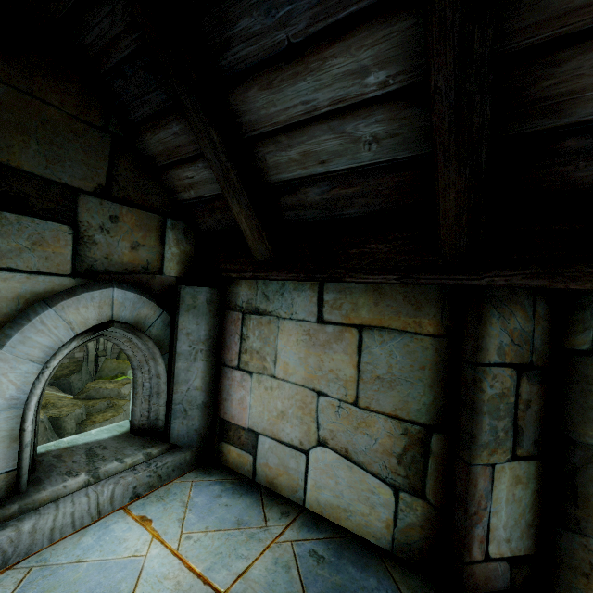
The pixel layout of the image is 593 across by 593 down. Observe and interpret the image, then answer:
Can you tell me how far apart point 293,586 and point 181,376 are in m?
1.45

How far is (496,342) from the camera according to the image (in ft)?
4.62

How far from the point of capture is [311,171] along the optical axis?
1638 mm

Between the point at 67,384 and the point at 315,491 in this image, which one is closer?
the point at 315,491

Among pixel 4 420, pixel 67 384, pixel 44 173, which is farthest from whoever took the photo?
pixel 67 384

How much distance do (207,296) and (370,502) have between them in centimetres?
174

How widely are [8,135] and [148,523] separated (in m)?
2.26

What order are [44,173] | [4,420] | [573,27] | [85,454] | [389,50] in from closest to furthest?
[573,27] → [389,50] → [4,420] → [44,173] → [85,454]

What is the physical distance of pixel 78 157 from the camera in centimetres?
182

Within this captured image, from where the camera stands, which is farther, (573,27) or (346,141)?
(346,141)

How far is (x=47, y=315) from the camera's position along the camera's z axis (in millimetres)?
1700

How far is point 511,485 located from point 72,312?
256cm

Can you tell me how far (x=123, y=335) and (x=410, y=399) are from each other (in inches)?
76.6

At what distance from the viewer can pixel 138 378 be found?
2.33 metres

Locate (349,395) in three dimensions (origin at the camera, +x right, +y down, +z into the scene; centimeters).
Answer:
(32, 60, 180)

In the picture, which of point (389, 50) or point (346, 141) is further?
point (346, 141)

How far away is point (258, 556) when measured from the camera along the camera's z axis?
1545 mm

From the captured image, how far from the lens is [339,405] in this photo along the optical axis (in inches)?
72.2

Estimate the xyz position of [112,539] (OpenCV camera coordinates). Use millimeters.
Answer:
(-983, 1300, 1585)

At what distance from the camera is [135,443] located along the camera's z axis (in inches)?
87.7

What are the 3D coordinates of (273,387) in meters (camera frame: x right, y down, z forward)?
(-0.16, 0.65, 2.12)

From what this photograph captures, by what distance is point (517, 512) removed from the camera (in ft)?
4.73

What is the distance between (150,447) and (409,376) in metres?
1.91
